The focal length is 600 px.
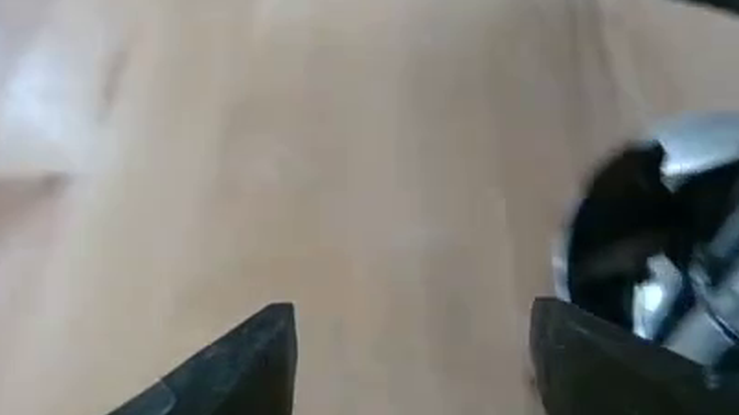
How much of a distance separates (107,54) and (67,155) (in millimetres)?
48

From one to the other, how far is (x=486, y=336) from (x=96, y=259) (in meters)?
0.11

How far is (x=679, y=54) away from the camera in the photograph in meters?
0.19

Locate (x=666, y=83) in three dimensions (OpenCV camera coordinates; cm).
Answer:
(8.8, -3.7, 18.1)

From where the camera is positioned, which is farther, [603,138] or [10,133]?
[10,133]

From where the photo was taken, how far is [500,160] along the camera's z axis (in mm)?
171

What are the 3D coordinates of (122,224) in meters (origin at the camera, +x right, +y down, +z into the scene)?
(-0.072, 0.005, 0.173)

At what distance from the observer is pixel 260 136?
0.614ft

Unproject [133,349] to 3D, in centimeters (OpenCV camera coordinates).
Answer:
(-6.0, 3.6, 14.8)

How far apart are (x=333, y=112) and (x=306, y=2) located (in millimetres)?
59

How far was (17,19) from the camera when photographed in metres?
0.24

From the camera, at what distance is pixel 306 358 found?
14.2cm

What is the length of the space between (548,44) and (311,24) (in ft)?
0.27

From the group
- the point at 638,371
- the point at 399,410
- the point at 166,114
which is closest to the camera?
the point at 638,371

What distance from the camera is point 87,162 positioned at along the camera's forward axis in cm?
18.9

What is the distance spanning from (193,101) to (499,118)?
9.9cm

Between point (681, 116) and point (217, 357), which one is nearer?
point (217, 357)

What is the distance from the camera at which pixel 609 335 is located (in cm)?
8.9

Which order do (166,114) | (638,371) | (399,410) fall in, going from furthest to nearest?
(166,114) > (399,410) > (638,371)

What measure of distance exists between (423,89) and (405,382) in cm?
9.5

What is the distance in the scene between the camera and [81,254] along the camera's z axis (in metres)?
0.17

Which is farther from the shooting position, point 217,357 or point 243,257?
point 243,257

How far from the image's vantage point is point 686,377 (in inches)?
2.94
